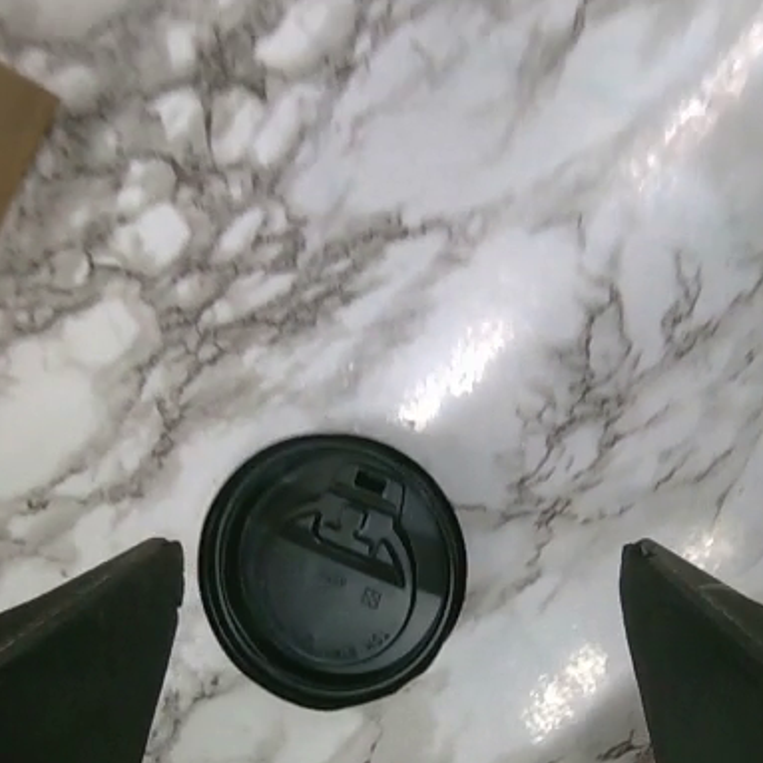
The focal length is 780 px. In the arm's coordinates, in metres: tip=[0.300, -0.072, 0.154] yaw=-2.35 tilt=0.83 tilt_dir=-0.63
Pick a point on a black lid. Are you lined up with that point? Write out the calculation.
Black lid: pixel (331, 564)
Going straight down, the gripper lands at: (477, 490)
Offset right in the picture: about -0.048 m
Offset up in the picture: about -0.024 m
Picture right, in the arm's axes = (cos(yaw), sin(yaw)) = (cos(-2.35), sin(-2.35)) = (-0.703, -0.711)
Picture up, in the arm's axes = (-sin(yaw), cos(yaw)) = (0.711, -0.703)
Move = offset right * picture right + offset up * picture up = -0.048 * (-0.703, -0.711) + (-0.024) * (0.711, -0.703) = (0.017, 0.051) m
Target = tip + move = (0.300, -0.072) + (0.017, 0.051) = (0.317, -0.021) m
Length of the move = sqrt(0.017^2 + 0.051^2) = 0.054 m
Lined up (within 0.02 m)? 0.054 >= 0.02, so no
